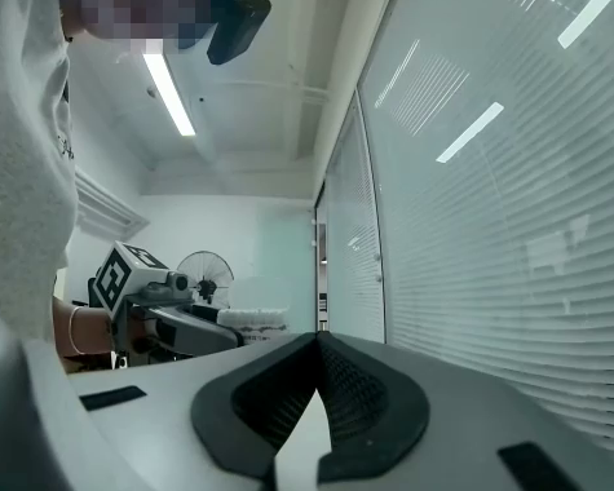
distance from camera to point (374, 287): 87.3 cm
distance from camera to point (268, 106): 235.2 cm
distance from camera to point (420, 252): 57.8 cm
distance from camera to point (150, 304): 16.4 cm
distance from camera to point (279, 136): 290.9 cm
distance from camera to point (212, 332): 14.9 cm
